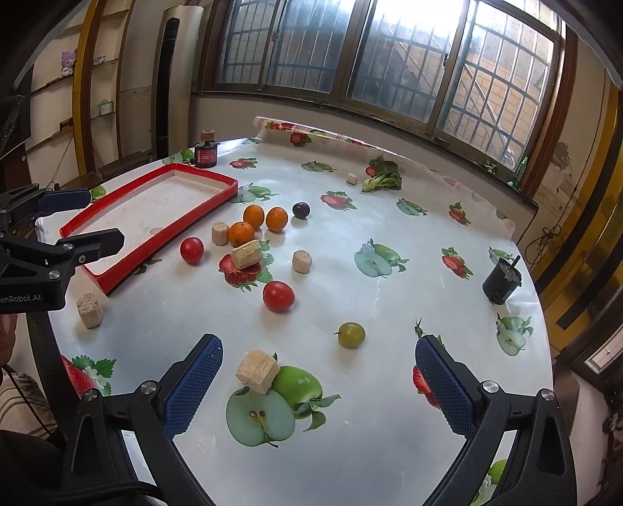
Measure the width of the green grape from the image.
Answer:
2.9 centimeters
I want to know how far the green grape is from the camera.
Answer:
22.8 centimeters
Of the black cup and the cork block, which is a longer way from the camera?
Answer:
The black cup
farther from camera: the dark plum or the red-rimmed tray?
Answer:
The dark plum
